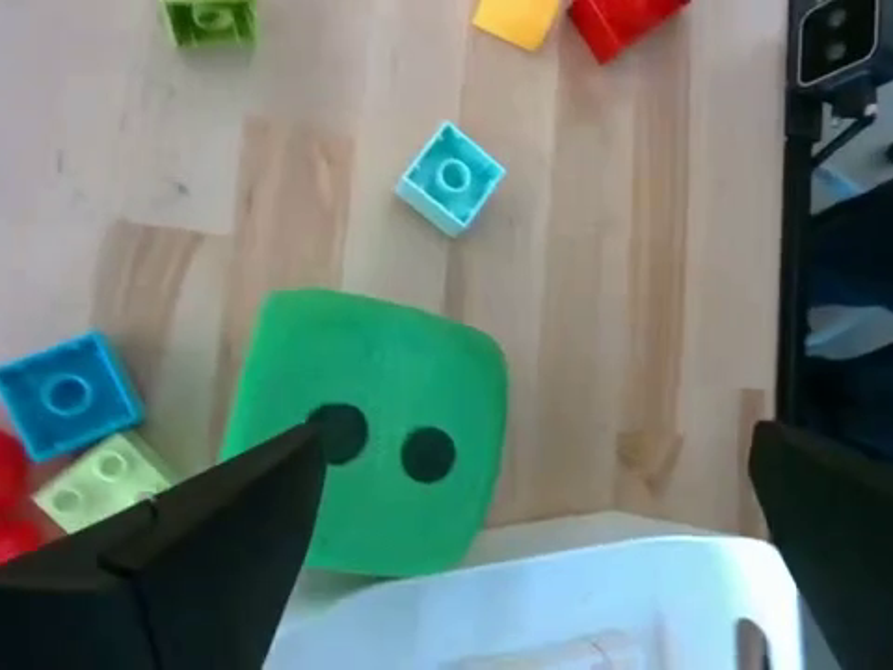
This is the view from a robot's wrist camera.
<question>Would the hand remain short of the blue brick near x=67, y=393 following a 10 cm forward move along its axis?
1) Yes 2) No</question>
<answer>2)</answer>
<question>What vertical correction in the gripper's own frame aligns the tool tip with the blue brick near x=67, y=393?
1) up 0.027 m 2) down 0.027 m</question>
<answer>2)</answer>
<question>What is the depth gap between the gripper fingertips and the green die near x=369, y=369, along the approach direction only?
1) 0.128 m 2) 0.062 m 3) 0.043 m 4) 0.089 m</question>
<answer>2)</answer>
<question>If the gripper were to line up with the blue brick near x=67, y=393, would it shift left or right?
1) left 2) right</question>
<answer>1)</answer>
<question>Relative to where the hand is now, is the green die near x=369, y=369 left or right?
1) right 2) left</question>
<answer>2)</answer>
